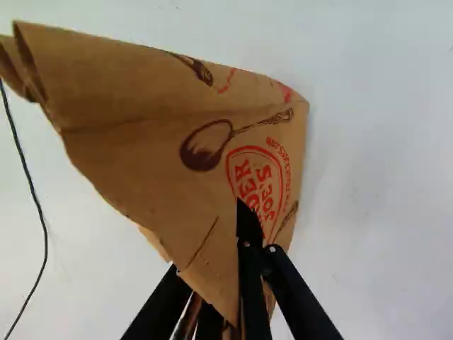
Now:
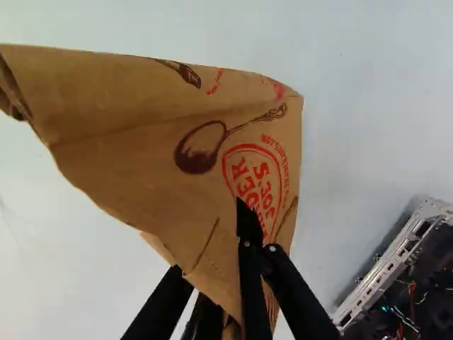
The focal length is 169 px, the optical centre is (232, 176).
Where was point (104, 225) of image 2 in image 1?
[146, 259]
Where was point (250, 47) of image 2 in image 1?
[321, 46]
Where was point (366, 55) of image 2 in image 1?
out of view
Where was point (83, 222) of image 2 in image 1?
[126, 254]
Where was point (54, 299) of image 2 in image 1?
[99, 325]
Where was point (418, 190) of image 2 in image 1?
out of view
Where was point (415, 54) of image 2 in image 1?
out of view
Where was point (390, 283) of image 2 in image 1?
out of view
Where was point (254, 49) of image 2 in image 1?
[326, 49]
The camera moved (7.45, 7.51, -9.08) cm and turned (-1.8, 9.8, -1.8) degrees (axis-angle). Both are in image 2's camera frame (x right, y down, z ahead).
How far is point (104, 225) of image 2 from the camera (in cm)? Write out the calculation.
Same point in image 1: (146, 259)
Lens distortion: small
Without the rotation = (146, 259) rotated by (1.8, -9.8, 1.8) degrees = (105, 258)
Parallax in y = 258 - 225 = 33 px
Pixels from centre = 258 - 176 = 82 px
Depth = (focal length * move down - pixels from centre * move ahead) / parallax = (169 * 7.51 - 82 * (-9.08)) / 33 = (1269.19 - (-744.56)) / 33 = 2013.75 / 33 = 61.0 cm
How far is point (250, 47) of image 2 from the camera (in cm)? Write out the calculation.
Same point in image 1: (321, 46)
Lens distortion: small
Without the rotation = (321, 46) rotated by (1.8, -9.8, 1.8) degrees = (292, 50)
Parallax in x = 292 - 250 = 42 px
Pixels from centre = 292 - 232 = 60 px
Depth = (focal length * move right - pixels from centre * move ahead) / parallax = (169 * 7.45 - 60 * (-9.08)) / 42 = (1259.05 - (-544.8)) / 42 = 1803.85 / 42 = 42.9 cm
